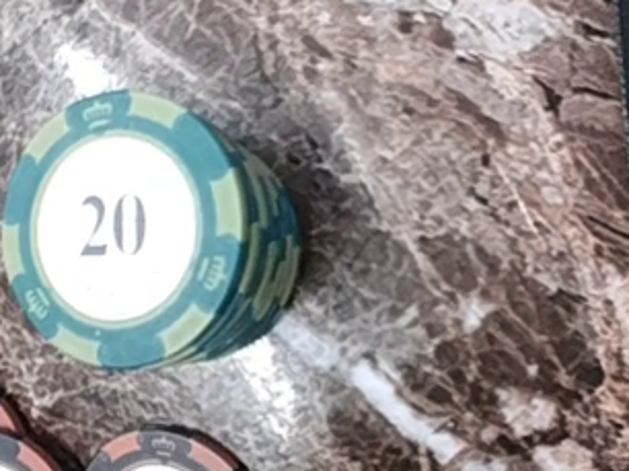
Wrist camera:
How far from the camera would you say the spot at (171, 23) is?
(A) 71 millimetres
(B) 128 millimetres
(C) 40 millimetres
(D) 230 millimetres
(B) 128 millimetres

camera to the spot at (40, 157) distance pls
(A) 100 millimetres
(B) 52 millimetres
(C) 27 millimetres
(A) 100 millimetres

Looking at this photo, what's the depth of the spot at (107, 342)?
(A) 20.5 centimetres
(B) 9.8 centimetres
(B) 9.8 centimetres

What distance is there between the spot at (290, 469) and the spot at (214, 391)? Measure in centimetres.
2.0 centimetres

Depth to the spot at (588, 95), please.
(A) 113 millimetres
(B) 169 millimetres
(A) 113 millimetres

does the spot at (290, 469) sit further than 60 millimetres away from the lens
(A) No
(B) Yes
(B) Yes

